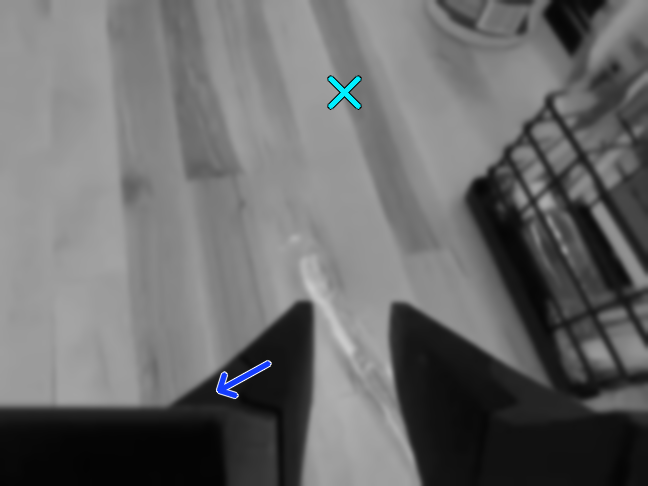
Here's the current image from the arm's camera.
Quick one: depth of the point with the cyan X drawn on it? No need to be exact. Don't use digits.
Thirty-six centimetres.

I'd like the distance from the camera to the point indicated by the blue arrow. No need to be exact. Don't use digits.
Six centimetres.

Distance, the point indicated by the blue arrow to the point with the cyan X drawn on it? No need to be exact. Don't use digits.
Thirty-three centimetres.

